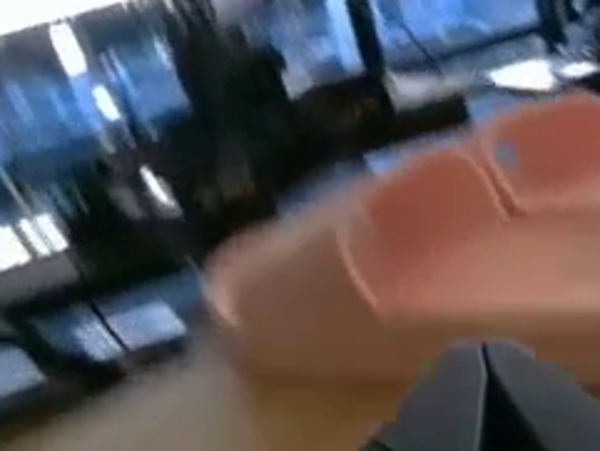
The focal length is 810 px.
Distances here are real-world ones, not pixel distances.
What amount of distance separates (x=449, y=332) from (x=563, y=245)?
0.07 metres

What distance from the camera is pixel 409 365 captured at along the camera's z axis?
0.27m

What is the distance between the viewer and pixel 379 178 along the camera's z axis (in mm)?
316

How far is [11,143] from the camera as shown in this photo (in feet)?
9.81

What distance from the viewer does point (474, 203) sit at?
32.3 centimetres

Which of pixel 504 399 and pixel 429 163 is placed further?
pixel 429 163

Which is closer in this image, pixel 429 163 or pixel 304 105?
pixel 429 163

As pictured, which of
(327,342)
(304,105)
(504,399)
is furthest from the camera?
(304,105)

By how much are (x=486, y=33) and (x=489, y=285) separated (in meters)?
3.09

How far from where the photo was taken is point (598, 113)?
37.4 centimetres

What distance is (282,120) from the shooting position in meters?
0.64

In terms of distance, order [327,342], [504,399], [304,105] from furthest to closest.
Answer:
[304,105], [327,342], [504,399]

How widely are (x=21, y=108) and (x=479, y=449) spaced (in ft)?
10.15

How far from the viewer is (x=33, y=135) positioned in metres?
3.00

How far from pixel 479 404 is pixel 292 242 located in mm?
231

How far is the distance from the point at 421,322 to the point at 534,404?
186 mm

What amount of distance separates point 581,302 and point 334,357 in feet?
0.30

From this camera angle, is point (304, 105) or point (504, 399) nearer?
point (504, 399)

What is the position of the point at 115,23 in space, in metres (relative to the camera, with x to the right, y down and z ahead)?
(-0.641, -0.717, 2.979)

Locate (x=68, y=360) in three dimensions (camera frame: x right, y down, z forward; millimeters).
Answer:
(-210, 125, 778)

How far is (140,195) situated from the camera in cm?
80.3

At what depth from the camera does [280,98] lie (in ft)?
2.11

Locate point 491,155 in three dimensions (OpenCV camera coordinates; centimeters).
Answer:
(8.2, -3.0, 33.6)
